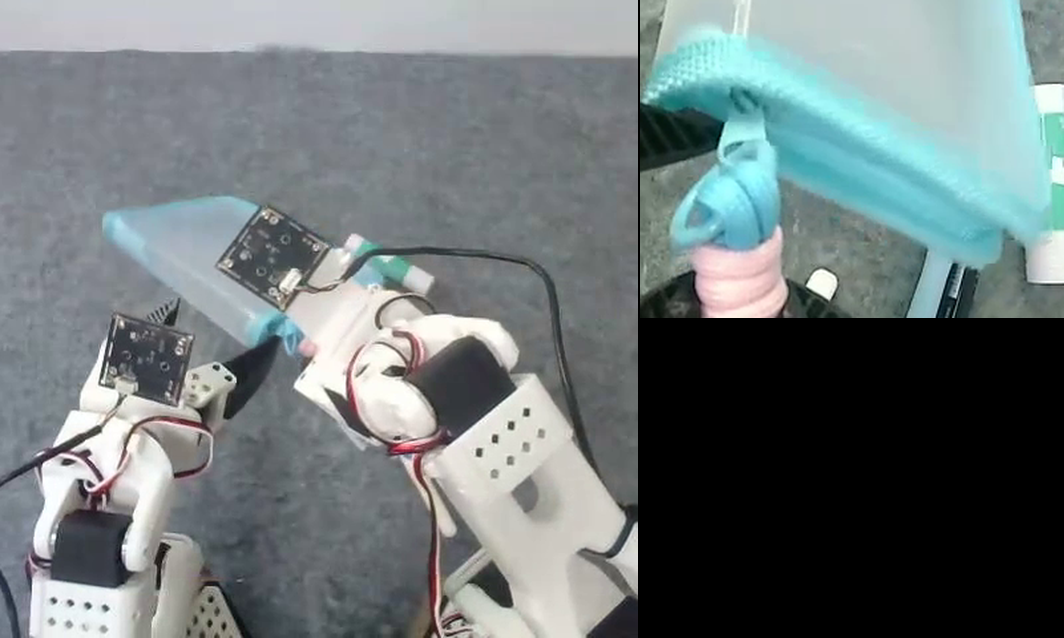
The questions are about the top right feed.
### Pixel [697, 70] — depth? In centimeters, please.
14.6 centimeters

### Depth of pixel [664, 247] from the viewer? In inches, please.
9.8 inches

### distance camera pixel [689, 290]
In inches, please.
4.9 inches

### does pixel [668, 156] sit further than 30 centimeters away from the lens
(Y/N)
N

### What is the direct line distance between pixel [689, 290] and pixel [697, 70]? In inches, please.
2.0 inches

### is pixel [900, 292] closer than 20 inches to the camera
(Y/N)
Y

